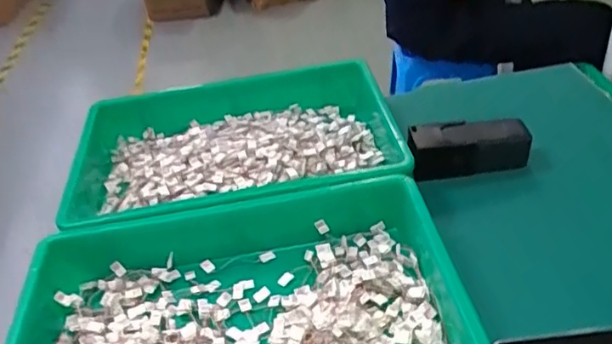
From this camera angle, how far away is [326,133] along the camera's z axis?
0.860 m

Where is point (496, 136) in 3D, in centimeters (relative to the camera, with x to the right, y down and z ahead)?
(26.4, -4.9, 77.8)

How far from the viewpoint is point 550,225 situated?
85.0 centimetres

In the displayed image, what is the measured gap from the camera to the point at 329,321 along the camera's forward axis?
22.76 inches

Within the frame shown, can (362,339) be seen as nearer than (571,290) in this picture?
Yes

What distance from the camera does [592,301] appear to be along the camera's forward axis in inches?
35.53

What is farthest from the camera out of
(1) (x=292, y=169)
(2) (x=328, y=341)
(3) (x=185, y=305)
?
(1) (x=292, y=169)

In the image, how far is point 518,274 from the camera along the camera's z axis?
2.843ft

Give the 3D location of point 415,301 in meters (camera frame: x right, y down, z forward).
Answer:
(0.117, 0.137, 0.600)

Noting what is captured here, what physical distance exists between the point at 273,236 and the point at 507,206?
35.6cm

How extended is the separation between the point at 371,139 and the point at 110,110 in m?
0.390

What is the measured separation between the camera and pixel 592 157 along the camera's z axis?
2.747 feet

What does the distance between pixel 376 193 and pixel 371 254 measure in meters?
0.072

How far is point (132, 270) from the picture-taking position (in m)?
0.667

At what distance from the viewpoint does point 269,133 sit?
81.3 cm

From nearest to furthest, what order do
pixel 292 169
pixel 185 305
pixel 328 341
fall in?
1. pixel 328 341
2. pixel 185 305
3. pixel 292 169

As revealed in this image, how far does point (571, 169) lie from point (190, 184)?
0.554m

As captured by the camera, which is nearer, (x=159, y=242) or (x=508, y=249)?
(x=159, y=242)

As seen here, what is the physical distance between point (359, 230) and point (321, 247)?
5.1 cm

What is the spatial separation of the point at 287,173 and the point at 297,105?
18.1cm

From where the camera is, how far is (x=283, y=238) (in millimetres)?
685

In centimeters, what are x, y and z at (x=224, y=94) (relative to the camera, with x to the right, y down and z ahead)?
(-12.2, -11.5, 84.1)

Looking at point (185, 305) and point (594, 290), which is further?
point (594, 290)
